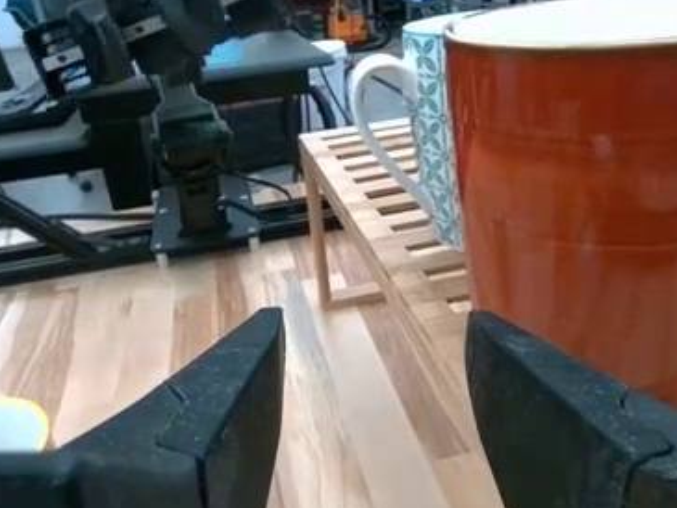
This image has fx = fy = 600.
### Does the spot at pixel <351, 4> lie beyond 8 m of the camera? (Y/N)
N

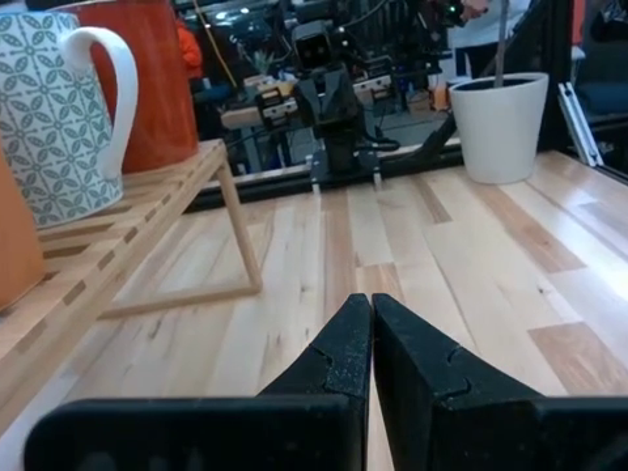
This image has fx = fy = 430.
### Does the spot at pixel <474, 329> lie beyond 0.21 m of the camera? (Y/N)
Y

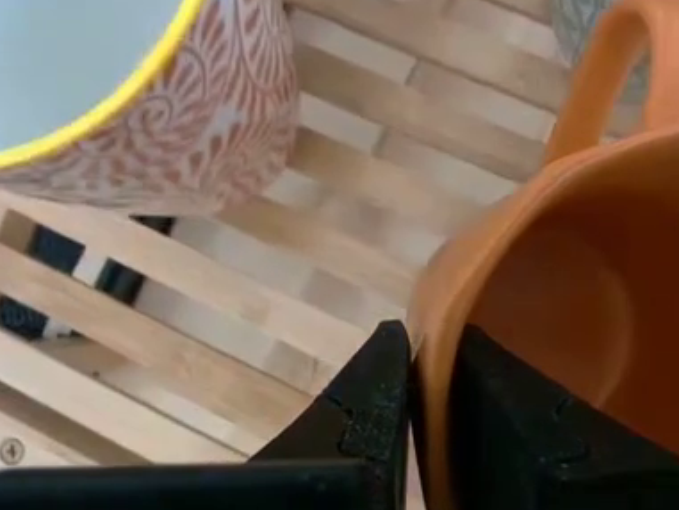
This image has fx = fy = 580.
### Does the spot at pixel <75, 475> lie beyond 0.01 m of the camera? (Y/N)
Y

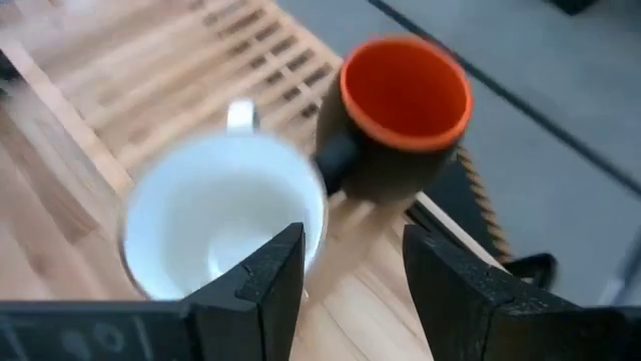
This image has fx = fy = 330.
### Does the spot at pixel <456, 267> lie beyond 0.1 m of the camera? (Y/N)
N

